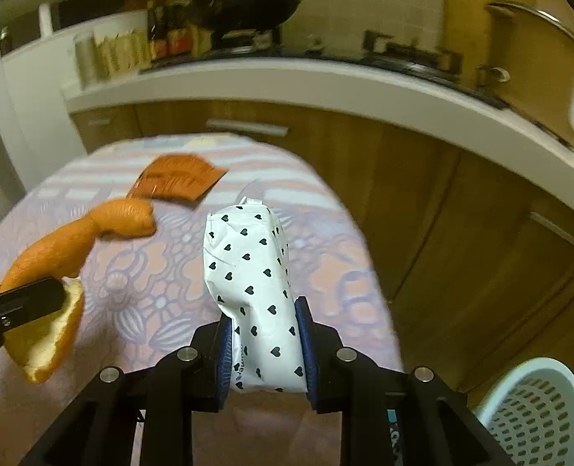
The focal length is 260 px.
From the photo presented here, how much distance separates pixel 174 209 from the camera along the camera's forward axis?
24.2 centimetres

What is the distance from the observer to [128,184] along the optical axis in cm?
27.7

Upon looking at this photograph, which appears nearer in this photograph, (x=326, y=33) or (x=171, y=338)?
(x=171, y=338)

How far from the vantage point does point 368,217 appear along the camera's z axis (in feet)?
1.255

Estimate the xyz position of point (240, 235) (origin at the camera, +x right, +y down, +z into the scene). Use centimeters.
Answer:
(-2.0, 0.1, 11.1)

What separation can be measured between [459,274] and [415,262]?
8.4 centimetres

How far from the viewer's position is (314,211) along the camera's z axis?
234 mm

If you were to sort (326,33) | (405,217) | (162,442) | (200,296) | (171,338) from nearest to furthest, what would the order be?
(162,442) → (171,338) → (200,296) → (405,217) → (326,33)

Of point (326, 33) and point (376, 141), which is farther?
point (326, 33)

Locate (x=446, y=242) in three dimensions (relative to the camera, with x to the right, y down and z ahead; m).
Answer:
(0.241, 0.012, 0.337)

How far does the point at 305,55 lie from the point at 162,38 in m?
0.722

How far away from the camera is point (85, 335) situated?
0.144 metres

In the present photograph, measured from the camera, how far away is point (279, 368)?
80 mm

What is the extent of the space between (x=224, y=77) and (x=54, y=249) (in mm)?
317

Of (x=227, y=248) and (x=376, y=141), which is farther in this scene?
(x=376, y=141)

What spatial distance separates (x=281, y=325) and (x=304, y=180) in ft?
0.643

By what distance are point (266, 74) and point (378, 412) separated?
1.132 feet

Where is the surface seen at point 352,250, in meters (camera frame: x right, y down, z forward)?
(0.054, 0.014, 0.209)

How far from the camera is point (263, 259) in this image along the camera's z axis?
0.343 feet

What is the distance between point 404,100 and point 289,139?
17.2 centimetres

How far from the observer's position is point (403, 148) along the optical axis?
28.7 centimetres

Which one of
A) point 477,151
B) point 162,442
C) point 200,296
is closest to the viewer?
point 162,442

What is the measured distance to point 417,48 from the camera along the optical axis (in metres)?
0.379
